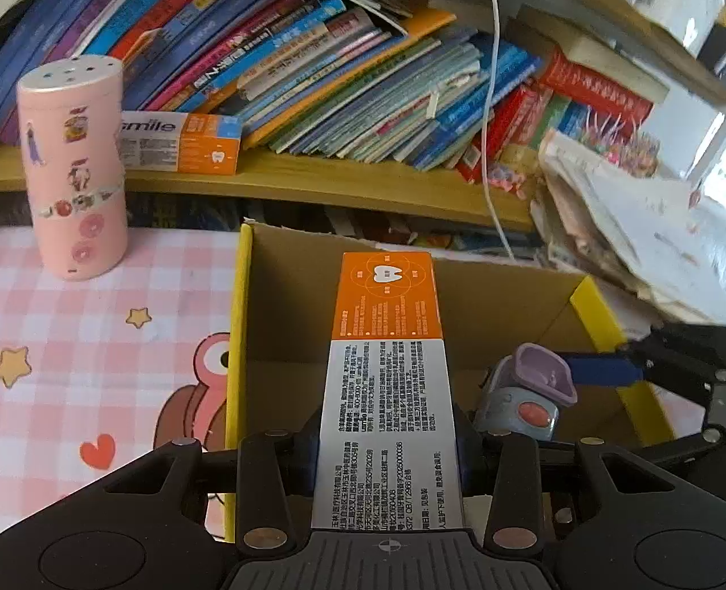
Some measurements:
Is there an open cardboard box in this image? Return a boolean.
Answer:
true
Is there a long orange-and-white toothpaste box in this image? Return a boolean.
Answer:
true
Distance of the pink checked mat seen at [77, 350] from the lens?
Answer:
25.6 cm
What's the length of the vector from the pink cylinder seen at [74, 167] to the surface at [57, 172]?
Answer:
1.4 cm
